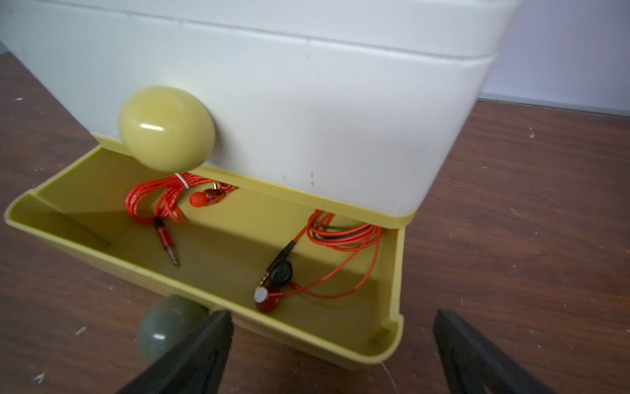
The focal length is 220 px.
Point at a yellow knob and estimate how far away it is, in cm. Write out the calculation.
Pixel: (165, 120)
Endpoints: (156, 169), (177, 88)
Size in pixels = sqrt((177 - 156)^2 + (169 - 88)^2) = 84 px
Actual size: about 3.0 cm
Depth = focal length * actual size / size in pixels = 220 * 3.0 / 84 = 7.9 cm
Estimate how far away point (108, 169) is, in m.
0.144
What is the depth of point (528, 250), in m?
0.176
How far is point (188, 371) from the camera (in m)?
0.069
